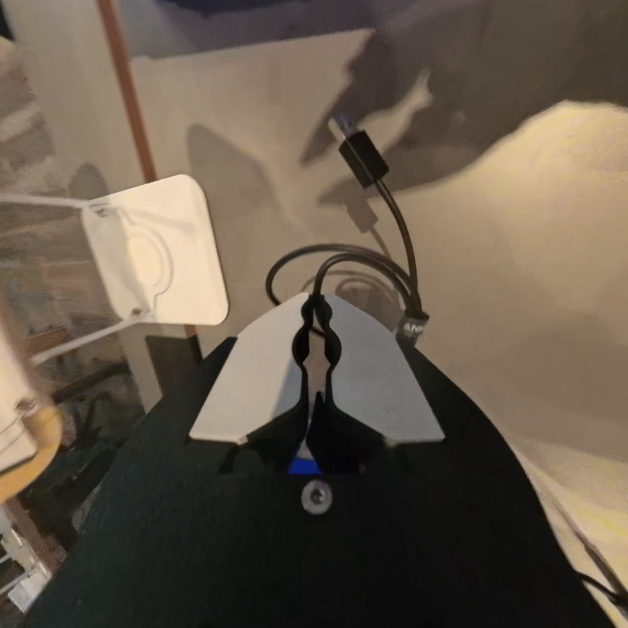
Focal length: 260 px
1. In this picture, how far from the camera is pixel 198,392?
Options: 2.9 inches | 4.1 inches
2.9 inches
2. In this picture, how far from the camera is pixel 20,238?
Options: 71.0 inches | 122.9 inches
71.0 inches
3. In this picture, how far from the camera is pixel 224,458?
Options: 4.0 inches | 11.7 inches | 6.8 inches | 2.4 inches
2.4 inches
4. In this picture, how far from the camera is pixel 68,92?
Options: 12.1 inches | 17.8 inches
12.1 inches
